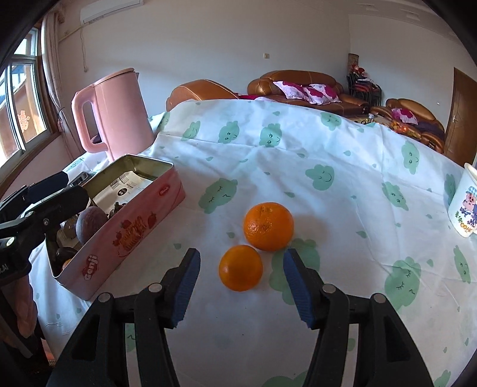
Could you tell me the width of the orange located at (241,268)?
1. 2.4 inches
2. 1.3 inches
2

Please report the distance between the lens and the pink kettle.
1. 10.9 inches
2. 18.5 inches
1

